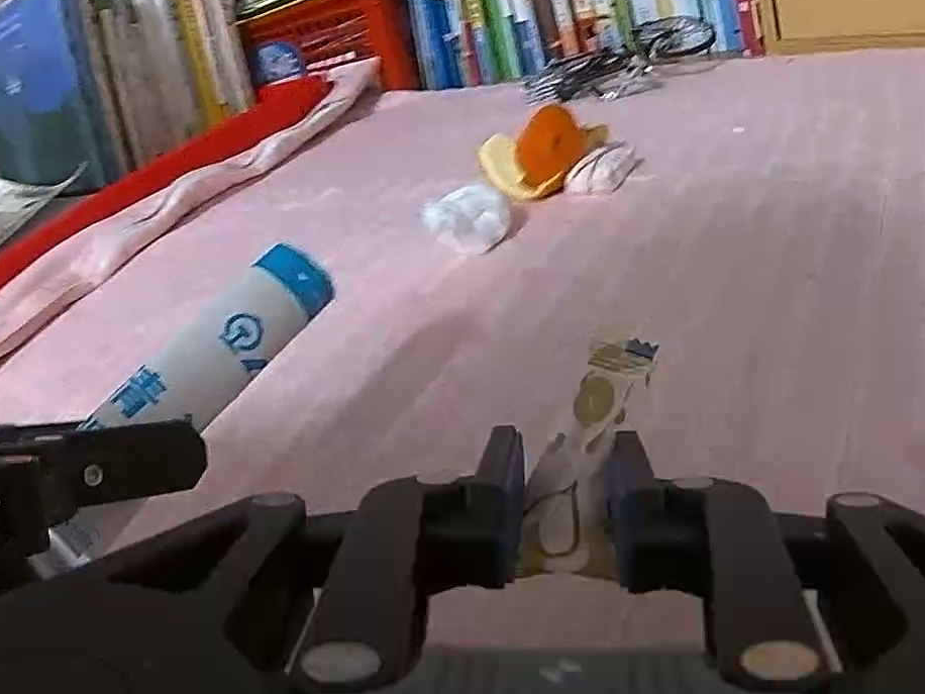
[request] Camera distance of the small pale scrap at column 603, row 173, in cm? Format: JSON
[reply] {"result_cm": 40.6}
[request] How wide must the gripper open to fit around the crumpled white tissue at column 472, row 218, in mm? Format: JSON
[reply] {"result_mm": 41}
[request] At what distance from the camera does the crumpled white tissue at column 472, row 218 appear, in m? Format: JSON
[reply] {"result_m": 0.367}
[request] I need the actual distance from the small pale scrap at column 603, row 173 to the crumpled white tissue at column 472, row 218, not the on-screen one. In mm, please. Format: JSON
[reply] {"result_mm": 81}
